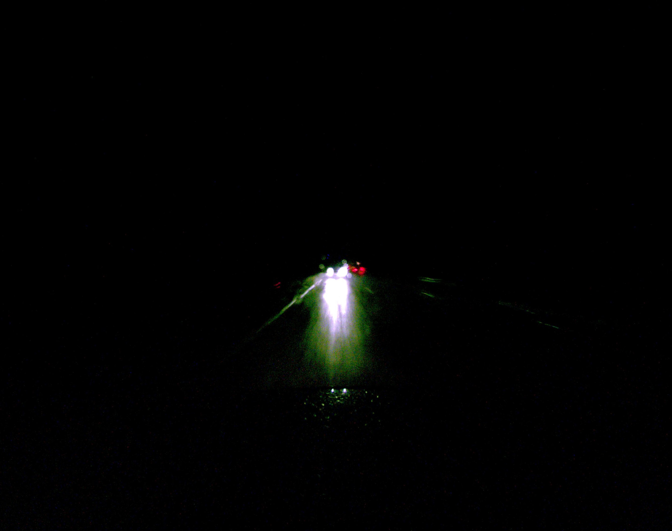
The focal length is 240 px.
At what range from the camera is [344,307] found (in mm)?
9667

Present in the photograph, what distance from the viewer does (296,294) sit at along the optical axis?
11930 mm

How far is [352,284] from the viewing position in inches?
814

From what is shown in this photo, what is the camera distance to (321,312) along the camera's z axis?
28.2 feet

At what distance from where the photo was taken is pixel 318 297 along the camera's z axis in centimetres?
1246

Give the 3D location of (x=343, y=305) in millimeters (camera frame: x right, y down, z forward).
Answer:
(246, 1530, 9826)

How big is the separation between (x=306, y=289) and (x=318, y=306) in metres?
5.31

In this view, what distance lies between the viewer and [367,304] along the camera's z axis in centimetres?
998

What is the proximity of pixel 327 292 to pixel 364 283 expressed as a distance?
6.82 meters

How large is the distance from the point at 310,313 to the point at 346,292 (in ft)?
21.5

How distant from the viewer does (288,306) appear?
373 inches

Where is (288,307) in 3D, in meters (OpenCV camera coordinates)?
(-1.92, 1.53, 9.21)

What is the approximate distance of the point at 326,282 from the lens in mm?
23596

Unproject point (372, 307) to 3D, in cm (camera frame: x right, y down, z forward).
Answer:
(138, 154, 935)

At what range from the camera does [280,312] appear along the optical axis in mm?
8306
